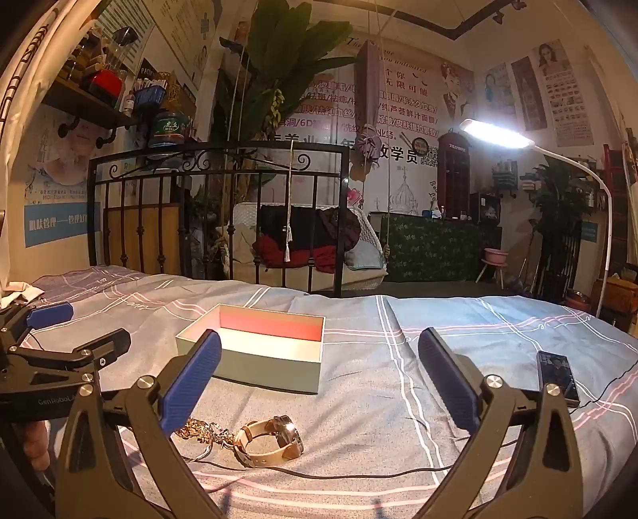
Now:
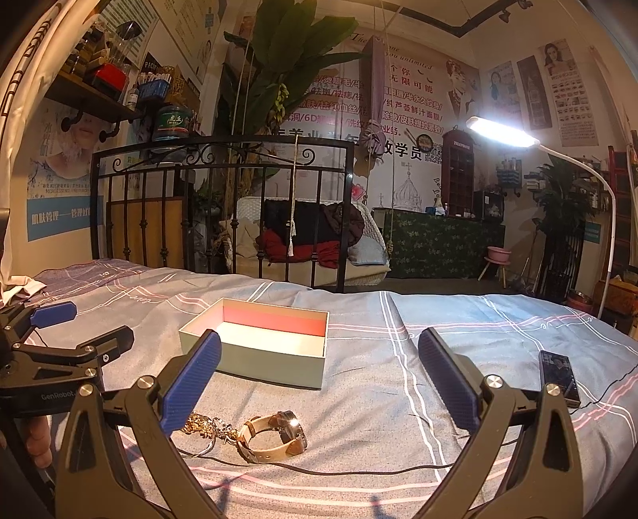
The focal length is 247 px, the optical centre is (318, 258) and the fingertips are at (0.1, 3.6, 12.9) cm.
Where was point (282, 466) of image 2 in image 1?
[278, 470]
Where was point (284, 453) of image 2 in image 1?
[280, 457]
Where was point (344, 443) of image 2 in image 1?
[340, 447]
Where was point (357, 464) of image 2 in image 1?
[353, 468]
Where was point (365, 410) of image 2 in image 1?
[361, 414]
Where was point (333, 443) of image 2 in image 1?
[329, 447]
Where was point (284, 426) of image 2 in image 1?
[280, 431]
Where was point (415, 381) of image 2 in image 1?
[412, 384]
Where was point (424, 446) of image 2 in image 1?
[421, 450]
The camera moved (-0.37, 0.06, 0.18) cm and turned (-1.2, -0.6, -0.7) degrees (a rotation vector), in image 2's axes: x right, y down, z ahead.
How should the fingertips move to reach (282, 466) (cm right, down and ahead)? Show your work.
Match in image 1: (278, 470)
Lens distortion: too large to triangulate
Depth by eye ≈ 13.9 cm
Right of the camera ≈ -2.8 cm
Down from the camera ≈ 16.2 cm
From the fingertips = (right, down, depth) - fingertips = (-2.8, 16.2, 13.9) - (0.1, 3.6, 12.9) = (-2.9, 12.6, 1.0) cm
Between the fingers? no
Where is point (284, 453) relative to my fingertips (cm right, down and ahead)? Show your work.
Match in image 1: (280, 457)
Lens distortion: too large to triangulate
Depth by eye ≈ 15.2 cm
Right of the camera ≈ -2.7 cm
Down from the camera ≈ 15.8 cm
From the fingertips = (right, down, depth) - fingertips = (-2.7, 15.8, 15.2) - (0.1, 3.6, 12.9) = (-2.8, 12.2, 2.3) cm
Between the fingers? no
